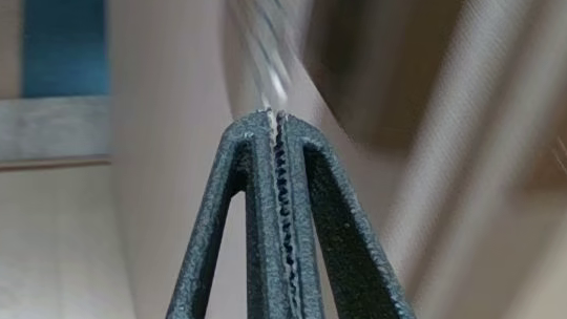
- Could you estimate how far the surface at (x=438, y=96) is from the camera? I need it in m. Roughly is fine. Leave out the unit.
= 0.23
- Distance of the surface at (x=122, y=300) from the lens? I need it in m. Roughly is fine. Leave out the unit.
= 1.19
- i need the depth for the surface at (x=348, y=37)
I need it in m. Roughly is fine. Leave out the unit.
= 0.25
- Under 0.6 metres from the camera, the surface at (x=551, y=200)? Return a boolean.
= True
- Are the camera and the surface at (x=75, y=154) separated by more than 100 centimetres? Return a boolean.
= True
